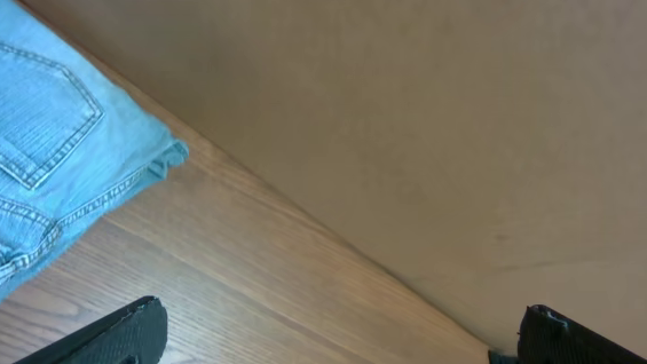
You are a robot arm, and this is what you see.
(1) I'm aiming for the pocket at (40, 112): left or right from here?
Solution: left
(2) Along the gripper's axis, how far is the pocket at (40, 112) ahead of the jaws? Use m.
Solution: 0.278 m
